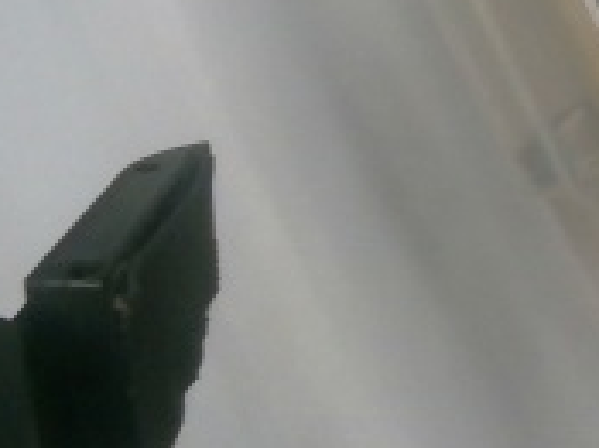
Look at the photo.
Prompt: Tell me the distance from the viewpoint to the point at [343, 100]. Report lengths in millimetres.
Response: 298 millimetres

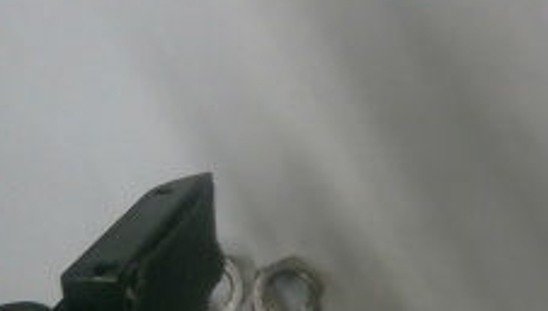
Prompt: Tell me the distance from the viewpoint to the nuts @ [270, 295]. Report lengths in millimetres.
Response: 166 millimetres

